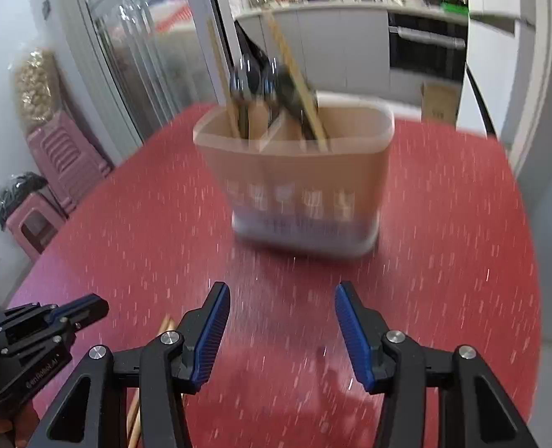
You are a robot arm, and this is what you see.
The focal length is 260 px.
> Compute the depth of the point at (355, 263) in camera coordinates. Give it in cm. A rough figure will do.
24 centimetres.
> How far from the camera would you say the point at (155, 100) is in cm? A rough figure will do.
77 centimetres.
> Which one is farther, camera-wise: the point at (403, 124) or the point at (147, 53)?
The point at (147, 53).
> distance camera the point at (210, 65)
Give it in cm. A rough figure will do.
53 centimetres.
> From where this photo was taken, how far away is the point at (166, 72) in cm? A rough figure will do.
68 centimetres.
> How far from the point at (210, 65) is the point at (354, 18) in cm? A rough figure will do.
145 centimetres.
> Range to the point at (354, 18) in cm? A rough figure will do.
128 centimetres.
